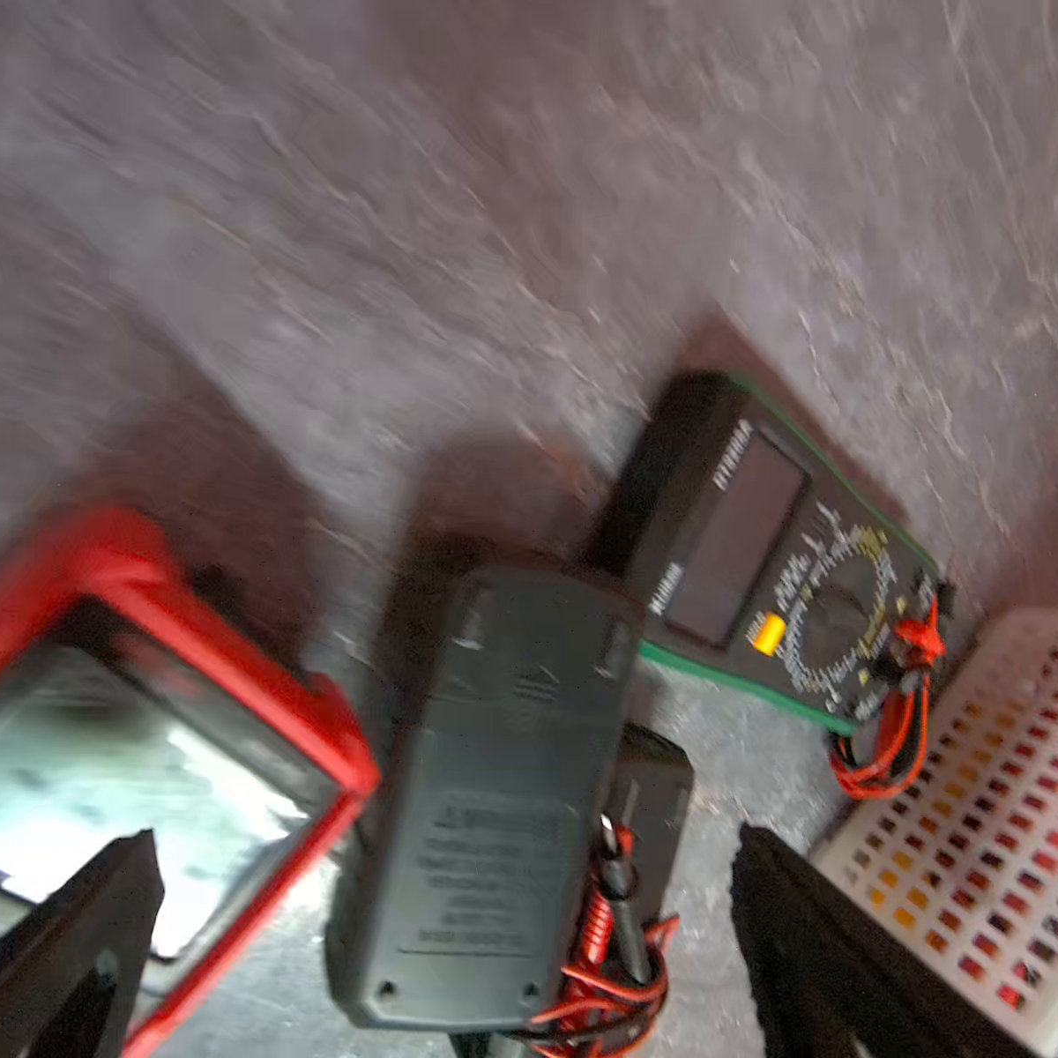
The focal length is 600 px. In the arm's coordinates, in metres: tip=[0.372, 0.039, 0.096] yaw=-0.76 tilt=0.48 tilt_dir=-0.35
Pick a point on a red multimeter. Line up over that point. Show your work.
Red multimeter: at (85, 718)
Going straight down, the gripper lands at: (356, 709)
Offset right in the picture ≈ -0.051 m
Offset up in the picture ≈ 0.017 m
Picture right, in the arm's axes = (cos(yaw), sin(yaw)) = (cos(-0.76), sin(-0.76)) = (0.725, -0.689)
Picture up, in the arm's axes = (-sin(yaw), cos(yaw)) = (0.689, 0.725)
Move = offset right × picture right + offset up × picture up = -0.051 × (0.725, -0.689) + 0.017 × (0.689, 0.725) = (-0.025, 0.047) m
New position = tip + move = (0.372, 0.039) + (-0.025, 0.047) = (0.347, 0.086) m
Distance to move = √((-0.025)² + 0.047²) = 0.053 m
Lined up before the move (within 0.02 m)? 0.053 ≥ 0.02, so no
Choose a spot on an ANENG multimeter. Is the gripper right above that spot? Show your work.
ANENG multimeter: at (773, 575)
Going straight down, the gripper lands at: (356, 709)
Offset right in the picture ≈ 0.149 m
Offset up in the picture ≈ 0.003 m
Picture right, in the arm's axes = (cos(yaw), sin(yaw)) = (cos(-0.76), sin(-0.76)) = (0.725, -0.689)
Picture up, in the arm's axes = (-sin(yaw), cos(yaw)) = (0.689, 0.725)
Move = offset right × picture right + offset up × picture up = 0.149 × (0.725, -0.689) + 0.003 × (0.689, 0.725) = (0.110, -0.100) m
New position = tip + move = (0.372, 0.039) + (0.110, -0.100) = (0.482, -0.061) m
Distance to move = √(0.110² + (-0.100)²) = 0.149 m
Lined up (within 0.02 m)? 0.149 ≥ 0.02, so no
